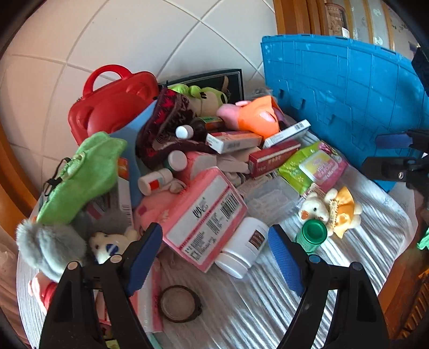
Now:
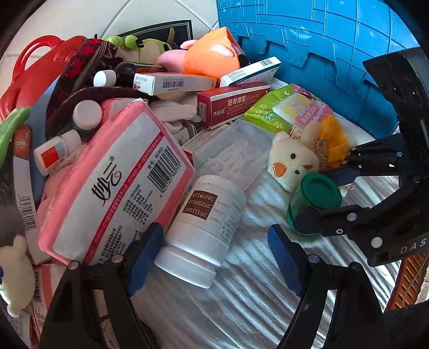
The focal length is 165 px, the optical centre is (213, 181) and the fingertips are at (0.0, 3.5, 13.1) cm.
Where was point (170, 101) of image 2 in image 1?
[230, 156]
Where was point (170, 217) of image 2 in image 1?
[231, 233]
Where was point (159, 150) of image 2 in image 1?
[227, 195]
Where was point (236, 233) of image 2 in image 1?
[263, 247]
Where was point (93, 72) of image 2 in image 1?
[171, 121]
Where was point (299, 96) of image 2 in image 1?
[321, 153]
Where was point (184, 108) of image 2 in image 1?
[240, 165]
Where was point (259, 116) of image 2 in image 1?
[288, 171]
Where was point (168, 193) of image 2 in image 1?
[231, 219]
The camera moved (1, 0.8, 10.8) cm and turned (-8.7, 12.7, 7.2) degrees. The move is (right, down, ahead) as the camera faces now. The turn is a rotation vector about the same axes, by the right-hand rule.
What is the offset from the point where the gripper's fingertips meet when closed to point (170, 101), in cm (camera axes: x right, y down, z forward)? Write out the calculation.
In image 1: (230, 156)
Lens distortion: too large to triangulate
Estimated depth ~ 18.6 cm
Right of the camera ~ -5.4 cm
Down from the camera ~ -10.0 cm
From the fingertips = (right, down, depth) - fingertips = (-5.4, -10.0, 18.6) - (0.0, 3.5, 13.1) = (-5.4, -13.5, 5.5) cm
If I closed now, would that point be between the fingertips? no
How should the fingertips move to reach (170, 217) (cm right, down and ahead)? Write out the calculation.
In image 1: (231, 233)
Lens distortion: too large to triangulate
Estimated depth ~ 13.2 cm
Right of the camera = (x - centre x) * depth / focal length = (170 - 213) * 13.2 / 165 = -3.4 cm
Down from the camera = (y - centre y) * depth / focal length = (217 - 181) * 13.2 / 165 = 2.9 cm
From the fingertips = (right, down, depth) - fingertips = (-3.4, 2.9, 13.2) - (0.0, 3.5, 13.1) = (-3.4, -0.6, 0.1) cm
If I closed now, would that point be between the fingertips? maybe
